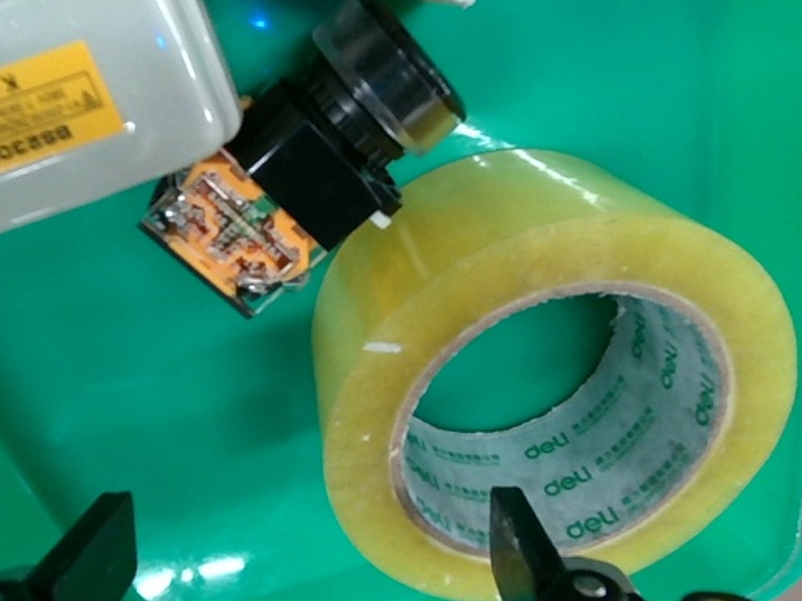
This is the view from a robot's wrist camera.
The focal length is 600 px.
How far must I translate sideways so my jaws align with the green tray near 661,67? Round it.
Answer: Right by 3 in
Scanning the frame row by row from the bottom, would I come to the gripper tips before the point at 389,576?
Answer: No
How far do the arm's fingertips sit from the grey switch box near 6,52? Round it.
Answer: 5 in
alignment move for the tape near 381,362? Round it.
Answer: Right by 1 in; up by 2 in
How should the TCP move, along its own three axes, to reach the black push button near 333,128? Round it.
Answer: Right by 0 in; up by 4 in; back by 1 in
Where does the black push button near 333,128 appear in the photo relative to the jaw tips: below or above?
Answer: Above
